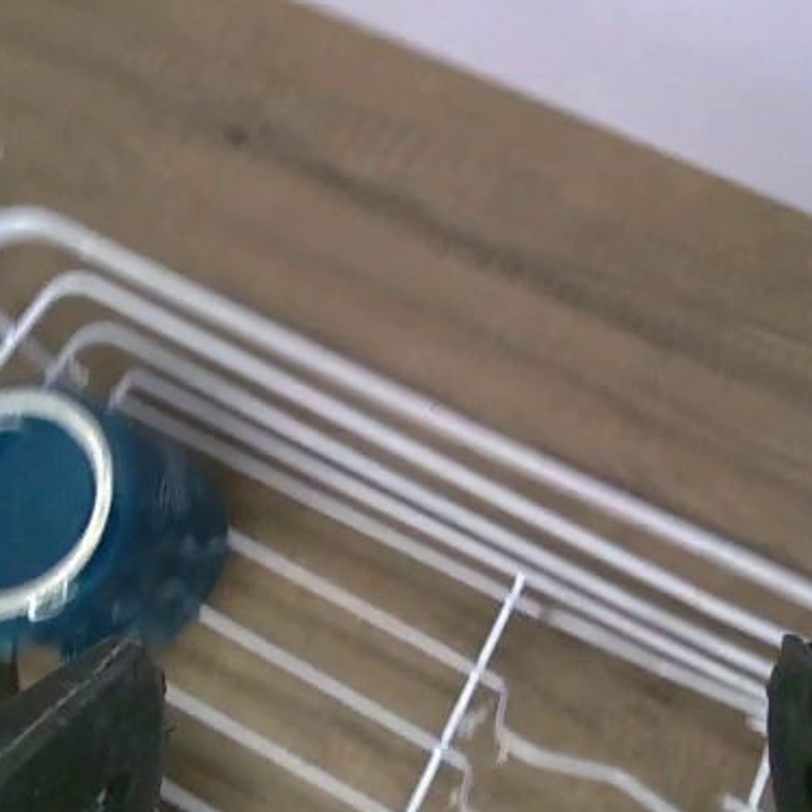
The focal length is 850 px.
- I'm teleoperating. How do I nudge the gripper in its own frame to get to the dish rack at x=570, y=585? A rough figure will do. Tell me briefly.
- Go 45 millimetres right, 154 millimetres down and 214 millimetres forward.
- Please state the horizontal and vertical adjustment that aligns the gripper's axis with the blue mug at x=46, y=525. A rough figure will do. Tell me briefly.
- The gripper should go 129 millimetres left and 78 millimetres down.
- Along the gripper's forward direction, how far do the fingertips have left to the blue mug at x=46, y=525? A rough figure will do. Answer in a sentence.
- The along-axis distance from the fingertips to the blue mug at x=46, y=525 works out to 144 millimetres.
